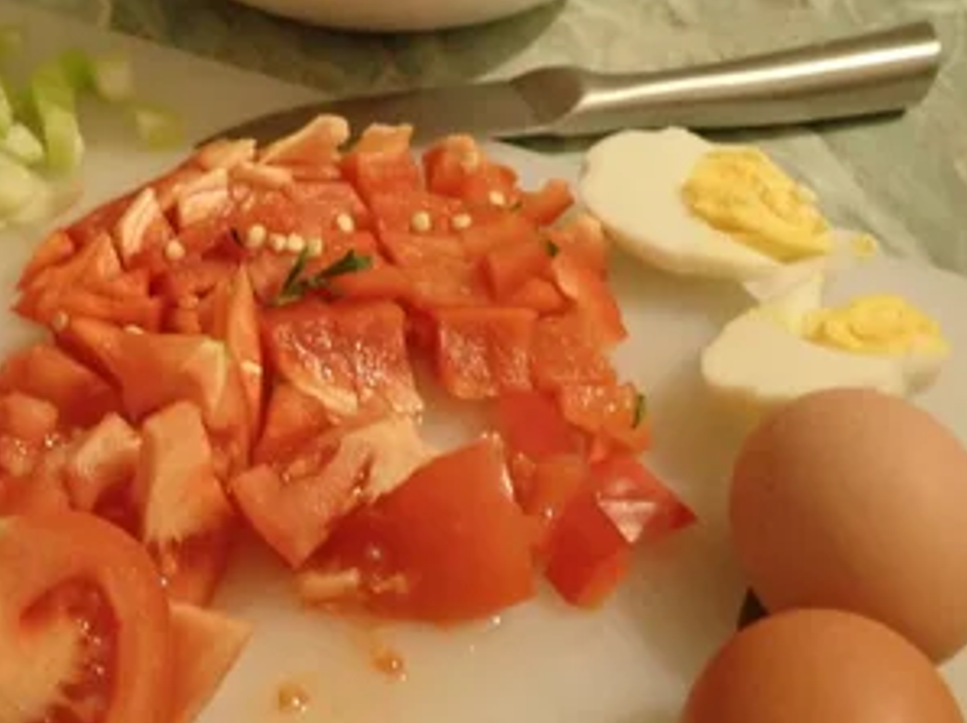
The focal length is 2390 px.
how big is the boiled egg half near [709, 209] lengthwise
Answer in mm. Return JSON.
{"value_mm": 58}
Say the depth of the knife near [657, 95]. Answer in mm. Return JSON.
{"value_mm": 500}
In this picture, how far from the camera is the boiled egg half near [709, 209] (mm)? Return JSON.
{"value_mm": 463}
